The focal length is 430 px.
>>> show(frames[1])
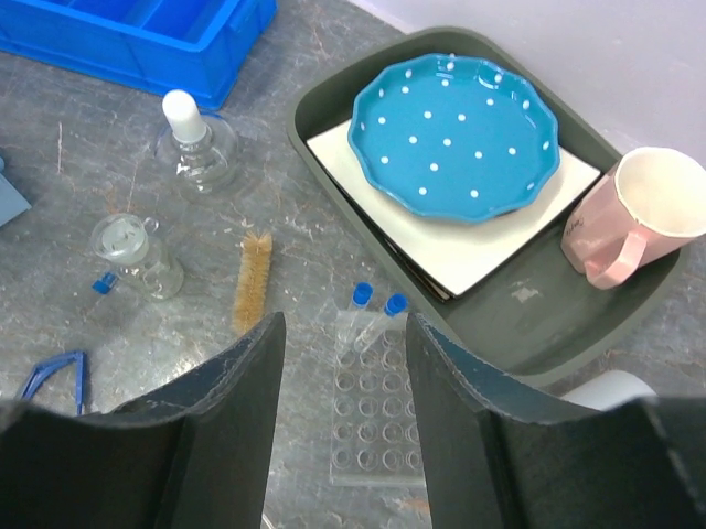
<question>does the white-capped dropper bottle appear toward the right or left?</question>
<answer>left</answer>
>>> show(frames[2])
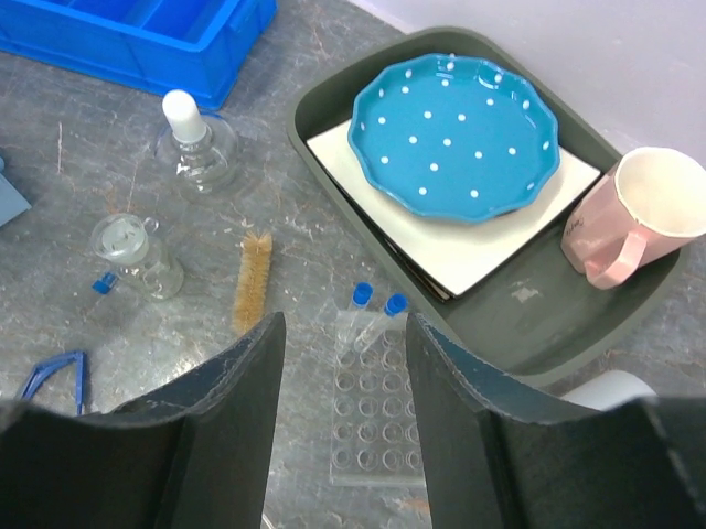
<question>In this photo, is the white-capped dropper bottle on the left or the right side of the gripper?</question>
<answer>left</answer>
